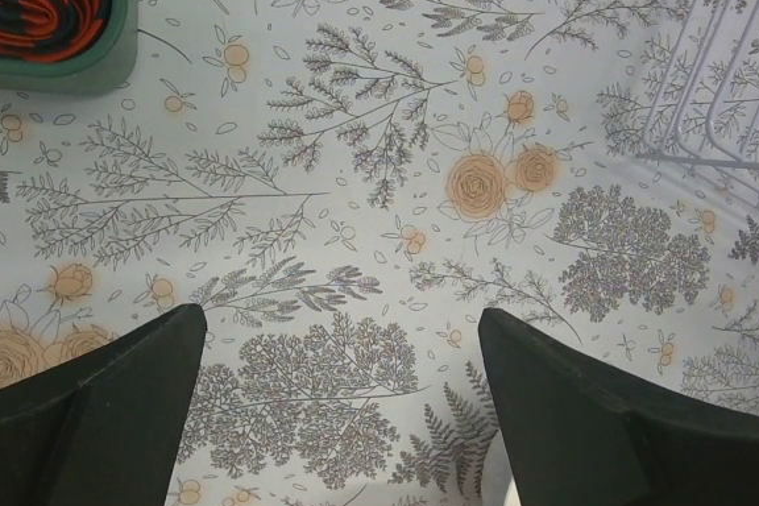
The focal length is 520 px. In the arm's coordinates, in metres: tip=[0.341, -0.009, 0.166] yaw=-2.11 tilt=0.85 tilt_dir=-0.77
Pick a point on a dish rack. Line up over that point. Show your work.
Dish rack: pixel (702, 124)
Going straight down, the gripper lands at: (277, 273)
Offset right in the image ≈ 0.289 m
Offset up in the image ≈ 0.099 m
Image right, in the arm's axes = (cos(yaw), sin(yaw)) = (cos(-2.11), sin(-2.11)) = (-0.513, -0.858)
Image up, in the arm's axes = (-sin(yaw), cos(yaw)) = (0.858, -0.513)
Move = offset right × image right + offset up × image up = 0.289 × (-0.513, -0.858) + 0.099 × (0.858, -0.513) = (-0.063, -0.299) m
Target = tip + move = (0.341, -0.009) + (-0.063, -0.299) = (0.278, -0.308) m
Length of the move = √((-0.063)² + (-0.299)²) = 0.306 m
Lined up before the move (within 0.02 m)? 0.306 ≥ 0.02, so no
